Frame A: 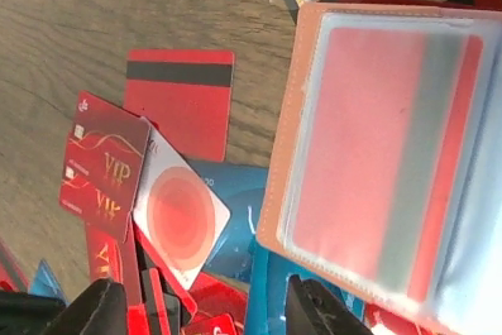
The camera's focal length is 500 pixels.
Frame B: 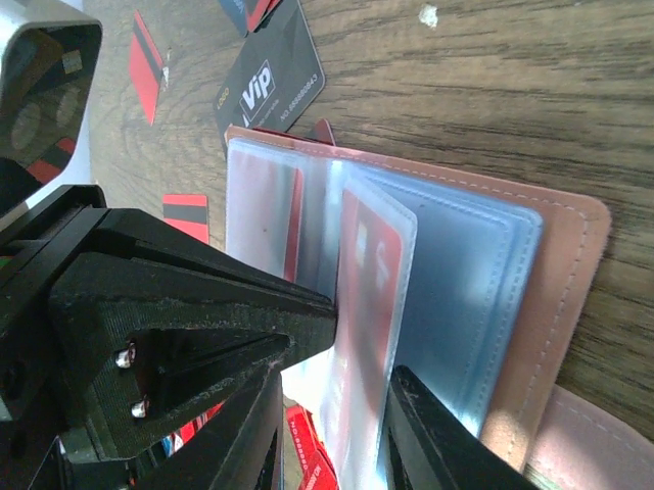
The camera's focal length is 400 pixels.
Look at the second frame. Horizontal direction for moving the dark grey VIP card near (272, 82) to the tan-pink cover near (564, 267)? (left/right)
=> Right
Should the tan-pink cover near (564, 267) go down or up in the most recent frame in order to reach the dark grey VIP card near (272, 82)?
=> Up
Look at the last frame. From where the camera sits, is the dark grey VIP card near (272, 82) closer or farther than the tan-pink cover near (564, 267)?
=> Farther
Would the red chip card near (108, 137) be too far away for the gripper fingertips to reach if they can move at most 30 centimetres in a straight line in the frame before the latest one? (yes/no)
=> No
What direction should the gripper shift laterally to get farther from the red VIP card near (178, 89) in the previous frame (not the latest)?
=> Right
